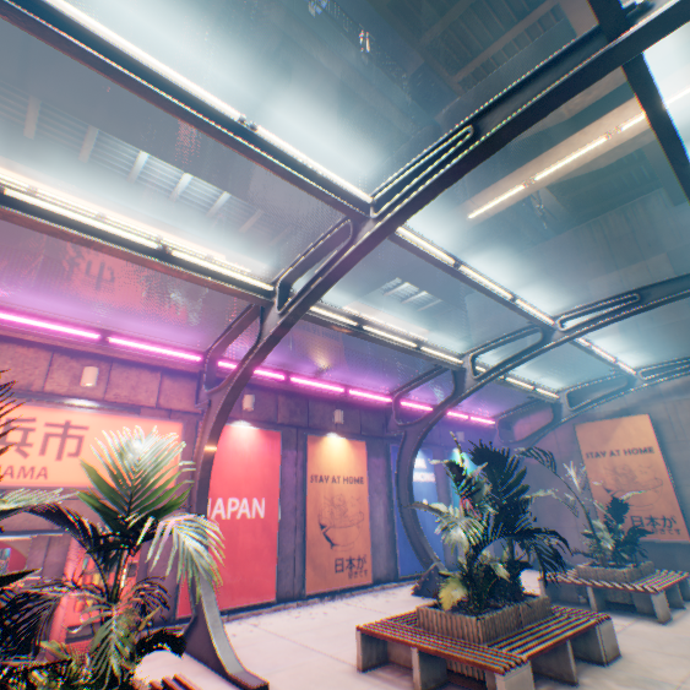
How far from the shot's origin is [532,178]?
43.2 ft

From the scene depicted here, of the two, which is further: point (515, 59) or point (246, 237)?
point (246, 237)

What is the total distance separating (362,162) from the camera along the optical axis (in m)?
15.7

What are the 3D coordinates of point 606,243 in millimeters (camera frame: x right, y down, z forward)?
(12161, -4788, 18673)

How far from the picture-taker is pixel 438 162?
537cm

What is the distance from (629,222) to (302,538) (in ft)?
63.0

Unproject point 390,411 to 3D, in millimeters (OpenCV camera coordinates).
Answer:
(1631, 2397, 14530)

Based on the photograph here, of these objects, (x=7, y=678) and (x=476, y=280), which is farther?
(x=476, y=280)

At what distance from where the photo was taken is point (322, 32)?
12.8 meters

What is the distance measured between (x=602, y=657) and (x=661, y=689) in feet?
3.20

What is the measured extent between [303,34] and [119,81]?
1056 centimetres

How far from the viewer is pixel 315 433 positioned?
1303 cm

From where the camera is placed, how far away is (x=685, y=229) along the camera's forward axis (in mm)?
16541

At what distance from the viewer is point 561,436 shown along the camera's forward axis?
18.3m

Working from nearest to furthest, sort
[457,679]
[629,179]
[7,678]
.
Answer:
[7,678], [457,679], [629,179]

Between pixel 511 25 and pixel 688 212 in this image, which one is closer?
pixel 511 25

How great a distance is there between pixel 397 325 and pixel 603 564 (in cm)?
1819

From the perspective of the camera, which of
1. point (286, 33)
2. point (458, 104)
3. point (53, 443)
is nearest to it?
point (53, 443)

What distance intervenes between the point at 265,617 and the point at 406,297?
2065cm

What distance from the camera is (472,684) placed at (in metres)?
6.07

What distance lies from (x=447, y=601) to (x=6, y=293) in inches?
421

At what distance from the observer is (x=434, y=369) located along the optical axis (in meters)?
13.5

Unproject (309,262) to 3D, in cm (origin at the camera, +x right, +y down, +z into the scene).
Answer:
(-71, -162, 759)
